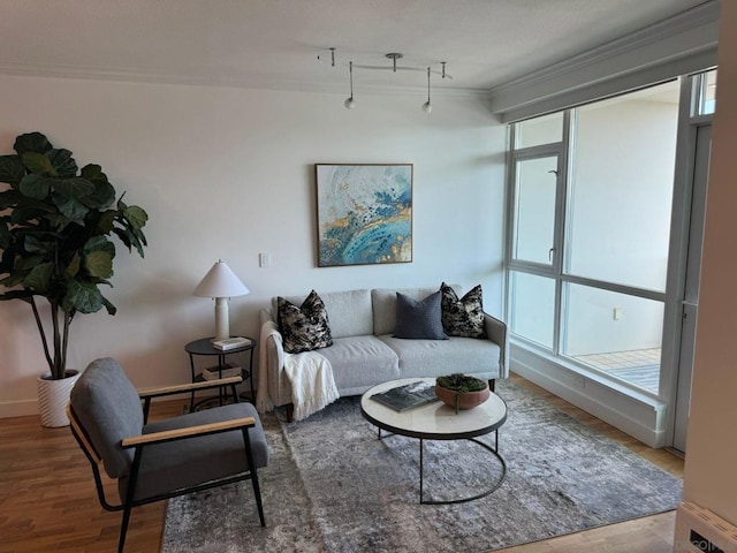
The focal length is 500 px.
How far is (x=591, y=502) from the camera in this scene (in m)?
2.63

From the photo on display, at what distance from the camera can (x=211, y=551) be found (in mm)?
2301

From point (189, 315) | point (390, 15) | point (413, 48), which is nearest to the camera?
point (390, 15)

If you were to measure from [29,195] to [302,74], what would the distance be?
214 centimetres

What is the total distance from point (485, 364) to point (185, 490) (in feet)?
8.32

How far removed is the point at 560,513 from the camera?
254 centimetres

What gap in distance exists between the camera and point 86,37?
3037 millimetres

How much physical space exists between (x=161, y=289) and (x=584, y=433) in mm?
3418

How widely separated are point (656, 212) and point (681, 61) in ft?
3.17

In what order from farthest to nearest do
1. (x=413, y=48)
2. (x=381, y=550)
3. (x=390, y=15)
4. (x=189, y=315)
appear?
(x=189, y=315) > (x=413, y=48) > (x=390, y=15) > (x=381, y=550)

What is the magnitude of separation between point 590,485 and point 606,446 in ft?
1.88

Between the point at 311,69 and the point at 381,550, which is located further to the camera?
the point at 311,69

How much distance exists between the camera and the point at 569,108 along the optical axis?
13.3ft

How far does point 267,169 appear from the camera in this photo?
4262 millimetres

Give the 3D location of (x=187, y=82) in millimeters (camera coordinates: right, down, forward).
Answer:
(-1448, -1549, 3969)

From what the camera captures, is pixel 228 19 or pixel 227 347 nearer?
pixel 228 19

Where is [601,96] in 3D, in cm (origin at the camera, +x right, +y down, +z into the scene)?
(172, -133, 368)

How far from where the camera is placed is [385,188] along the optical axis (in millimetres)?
4566

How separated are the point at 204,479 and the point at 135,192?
253cm

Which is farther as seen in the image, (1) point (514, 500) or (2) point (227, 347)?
(2) point (227, 347)

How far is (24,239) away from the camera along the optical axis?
3.38 metres

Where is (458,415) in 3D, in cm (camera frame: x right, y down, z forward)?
(50, 77, 275)

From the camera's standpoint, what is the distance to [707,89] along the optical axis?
300 cm
